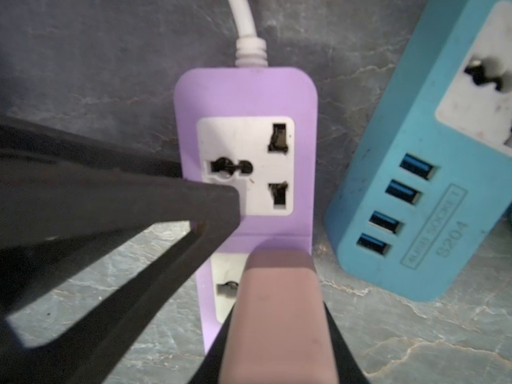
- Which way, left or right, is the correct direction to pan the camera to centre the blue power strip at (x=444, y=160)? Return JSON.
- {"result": "right"}
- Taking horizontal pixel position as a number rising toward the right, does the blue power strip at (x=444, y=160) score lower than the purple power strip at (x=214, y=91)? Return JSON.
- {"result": "no"}
